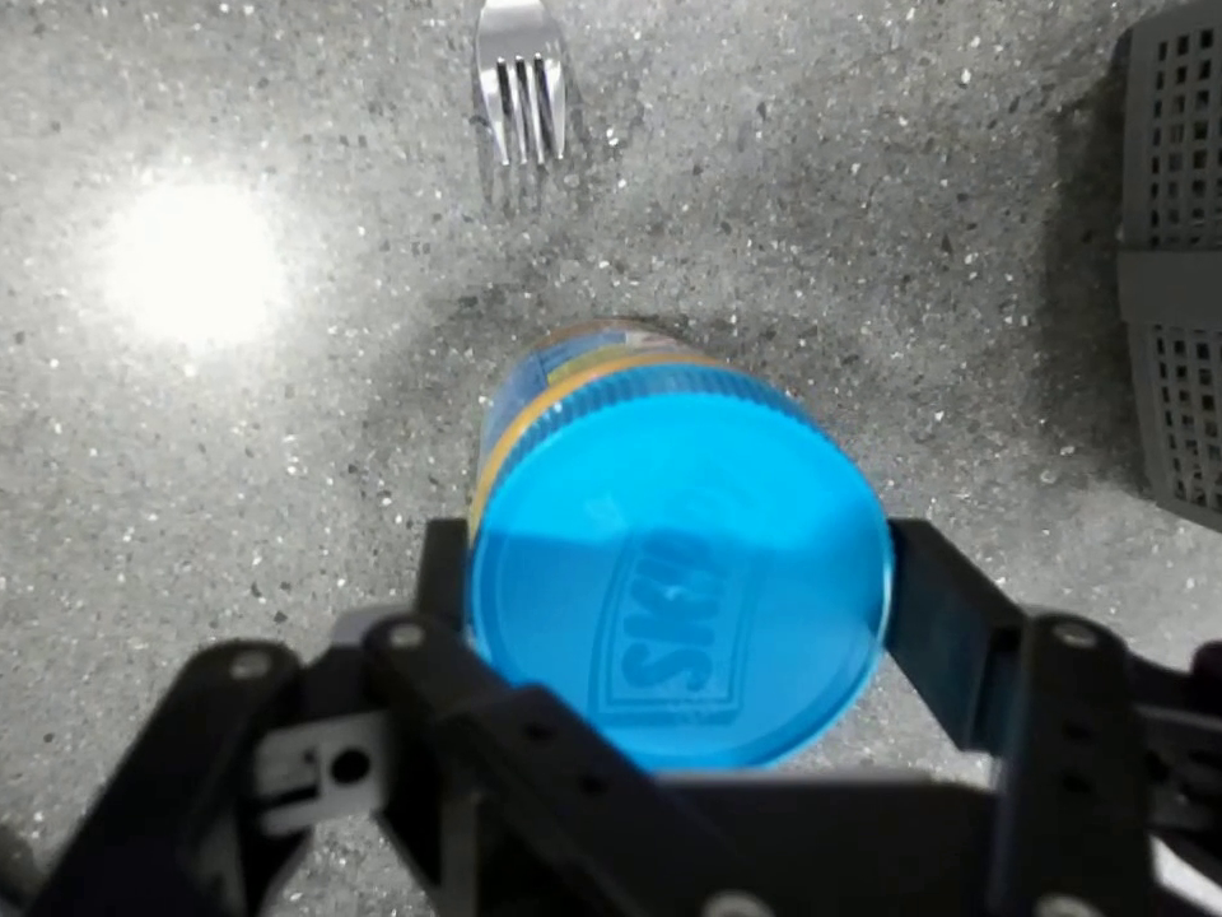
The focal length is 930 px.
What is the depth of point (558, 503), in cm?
15.1
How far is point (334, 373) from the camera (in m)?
0.282
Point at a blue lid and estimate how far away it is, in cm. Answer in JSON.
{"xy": [680, 571], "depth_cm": 15.5}
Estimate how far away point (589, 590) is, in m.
0.156
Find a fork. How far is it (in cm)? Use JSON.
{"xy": [522, 125], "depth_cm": 26.4}
